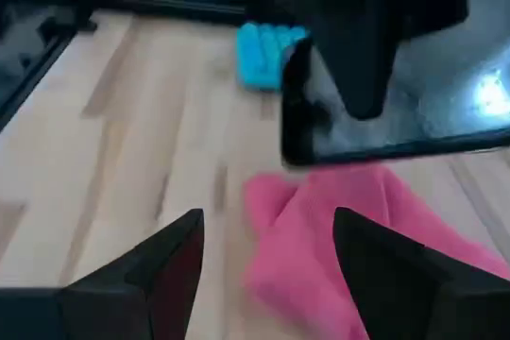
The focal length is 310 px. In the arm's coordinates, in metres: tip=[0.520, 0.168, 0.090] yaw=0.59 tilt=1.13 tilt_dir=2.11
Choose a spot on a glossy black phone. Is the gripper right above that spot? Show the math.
Glossy black phone: pixel (414, 99)
Spot straight below the gripper: (244, 314)
Error right in the picture: about 0.054 m
Error up in the picture: about 0.042 m
Picture right, in the arm's axes = (cos(yaw), sin(yaw)) = (cos(0.59), sin(0.59)) = (0.831, 0.556)
Picture up, in the arm's axes = (-sin(yaw), cos(yaw)) = (-0.556, 0.831)
Move = error right * picture right + error up * picture up = 0.054 * (0.831, 0.556) + 0.042 * (-0.556, 0.831) = (0.022, 0.065) m
Goal = tip + move = (0.520, 0.168) + (0.022, 0.065) = (0.542, 0.233) m
Length of the move = sqrt(0.022^2 + 0.065^2) = 0.069 m
Lined up (within 0.02 m)? 0.069 >= 0.02, so no
